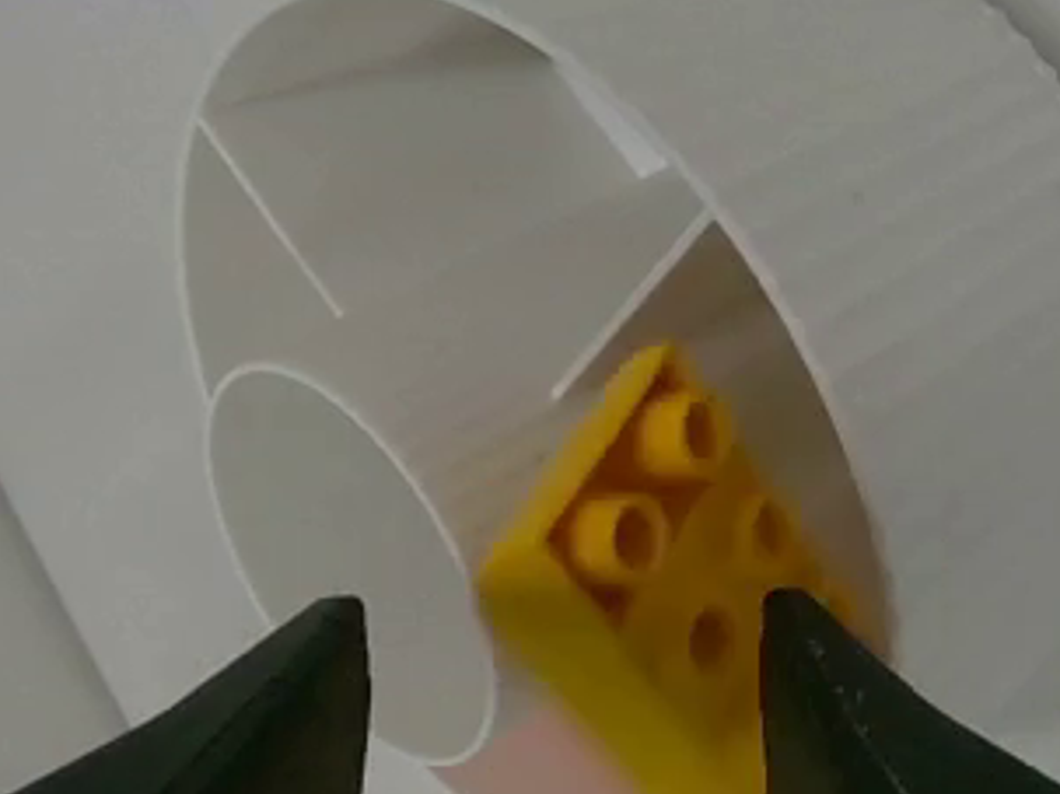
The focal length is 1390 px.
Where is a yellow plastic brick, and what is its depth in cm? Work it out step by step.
Pixel: (631, 571)
Opposite edges: (587, 728), (802, 528)
Size in pixels = sqrt((802 - 587)^2 + (728 - 528)^2) = 294 px
True size ≈ 3.2 cm
Distance = focal length * true size / size in pixels = 1390 * 3.2 / 294 = 15.1 cm
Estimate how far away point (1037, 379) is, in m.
0.17
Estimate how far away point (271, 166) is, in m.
0.21
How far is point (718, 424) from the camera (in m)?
0.15
